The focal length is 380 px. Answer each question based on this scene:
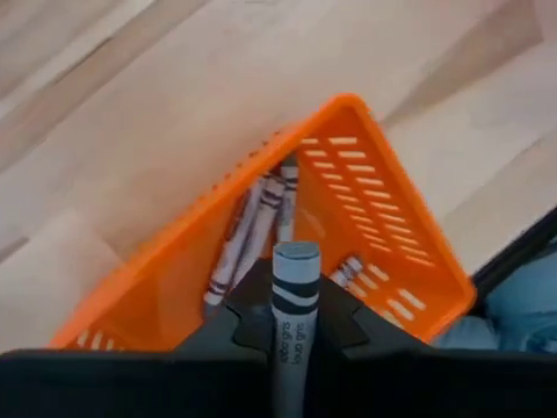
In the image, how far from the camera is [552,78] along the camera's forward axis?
0.225m

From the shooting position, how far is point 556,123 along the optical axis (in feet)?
0.773

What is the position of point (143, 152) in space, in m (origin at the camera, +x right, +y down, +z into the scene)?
(-0.059, -0.025, 0.160)

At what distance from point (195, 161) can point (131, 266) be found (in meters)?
0.057

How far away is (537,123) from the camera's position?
231 mm

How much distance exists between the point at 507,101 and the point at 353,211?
11.4 cm

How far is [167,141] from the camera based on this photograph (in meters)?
0.162

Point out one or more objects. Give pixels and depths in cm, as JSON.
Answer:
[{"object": "grey crayon", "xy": [294, 273], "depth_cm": 7.0}]

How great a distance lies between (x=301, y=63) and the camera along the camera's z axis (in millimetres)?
173

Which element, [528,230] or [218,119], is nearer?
[218,119]

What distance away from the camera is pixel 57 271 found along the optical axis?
0.161 m

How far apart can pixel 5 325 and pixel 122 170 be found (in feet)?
0.294

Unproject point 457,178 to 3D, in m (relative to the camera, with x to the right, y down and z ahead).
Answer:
(0.101, -0.017, 0.223)

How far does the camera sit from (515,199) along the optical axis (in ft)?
0.798

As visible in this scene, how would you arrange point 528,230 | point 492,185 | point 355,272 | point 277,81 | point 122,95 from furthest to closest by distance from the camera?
point 528,230 → point 492,185 → point 355,272 → point 277,81 → point 122,95

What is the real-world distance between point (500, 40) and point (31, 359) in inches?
9.63

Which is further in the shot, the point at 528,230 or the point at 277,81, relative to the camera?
the point at 528,230

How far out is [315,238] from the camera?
0.648ft
